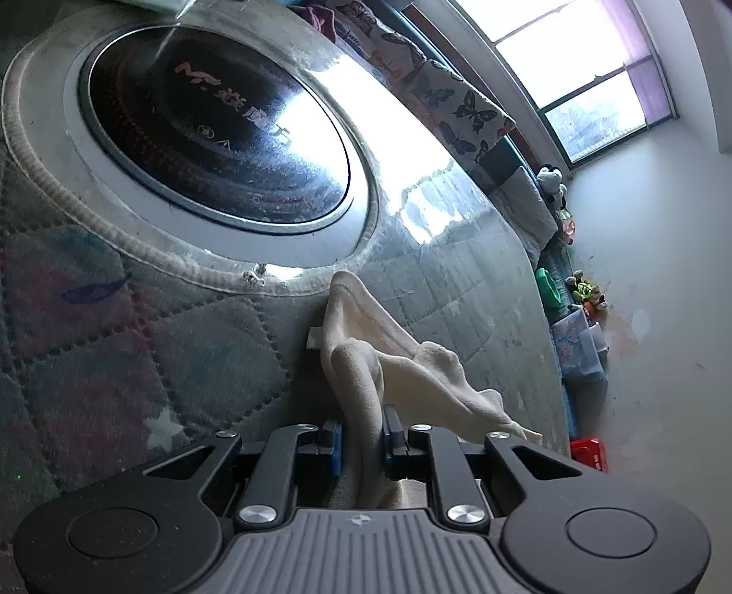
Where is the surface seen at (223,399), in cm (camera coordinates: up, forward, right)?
(-4.3, 14.0, -6.1)

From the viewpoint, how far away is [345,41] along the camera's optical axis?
134.5 centimetres

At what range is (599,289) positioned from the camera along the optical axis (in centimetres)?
227.6

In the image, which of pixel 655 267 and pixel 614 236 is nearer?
pixel 655 267

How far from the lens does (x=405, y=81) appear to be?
1603 millimetres

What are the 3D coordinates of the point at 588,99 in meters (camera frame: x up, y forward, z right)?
(1.823, 2.375, 1.970)

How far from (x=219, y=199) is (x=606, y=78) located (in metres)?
3.481

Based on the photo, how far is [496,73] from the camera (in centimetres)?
222.0

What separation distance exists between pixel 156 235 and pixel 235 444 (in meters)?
0.113

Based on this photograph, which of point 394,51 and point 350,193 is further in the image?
point 394,51

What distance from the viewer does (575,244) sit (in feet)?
8.598

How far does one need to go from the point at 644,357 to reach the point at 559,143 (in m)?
2.053

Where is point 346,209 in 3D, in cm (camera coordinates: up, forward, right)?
(7.0, 28.0, -1.6)

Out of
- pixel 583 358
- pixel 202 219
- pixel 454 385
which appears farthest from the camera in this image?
pixel 583 358

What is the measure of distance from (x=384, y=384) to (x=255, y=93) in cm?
25.5

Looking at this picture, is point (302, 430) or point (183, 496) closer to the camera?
point (183, 496)

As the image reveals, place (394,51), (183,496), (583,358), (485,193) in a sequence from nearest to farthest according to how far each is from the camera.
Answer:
(183,496), (394,51), (583,358), (485,193)

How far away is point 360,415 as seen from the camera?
0.133m

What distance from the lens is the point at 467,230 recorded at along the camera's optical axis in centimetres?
47.6

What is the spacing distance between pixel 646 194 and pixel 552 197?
0.992 meters

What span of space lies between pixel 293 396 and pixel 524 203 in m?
2.436

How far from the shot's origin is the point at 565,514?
52mm

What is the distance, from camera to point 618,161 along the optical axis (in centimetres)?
255.8
